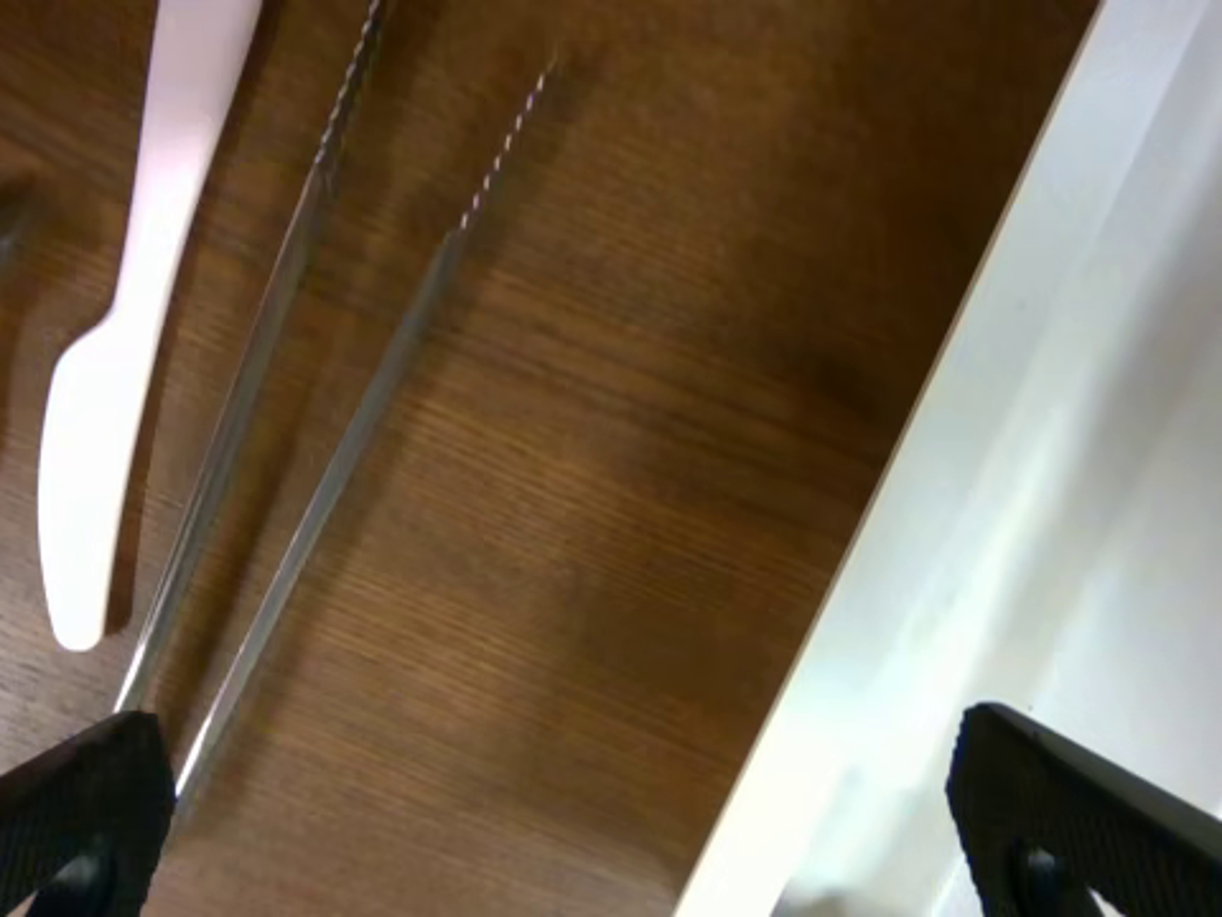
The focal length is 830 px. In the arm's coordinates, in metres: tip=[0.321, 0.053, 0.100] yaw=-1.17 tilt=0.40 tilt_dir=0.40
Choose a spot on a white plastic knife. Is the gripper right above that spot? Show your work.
White plastic knife: pixel (171, 131)
Spot straight below the gripper: (562, 572)
Gap right in the picture ~ -0.092 m
Gap up in the picture ~ 0.103 m
Picture right, in the arm's axes = (cos(yaw), sin(yaw)) = (cos(-1.17), sin(-1.17)) = (0.390, -0.921)
Picture up, in the arm's axes = (-sin(yaw), cos(yaw)) = (0.921, 0.390)
Move = gap right * picture right + gap up * picture up = -0.092 * (0.390, -0.921) + 0.103 * (0.921, 0.390) = (0.059, 0.125) m
Goal = tip + move = (0.321, 0.053) + (0.059, 0.125) = (0.380, 0.178) m
Length of the move = sqrt(0.059**2 + 0.125**2) = 0.138 m
Lined up (within 0.02 m)? 0.138 >= 0.02, so no
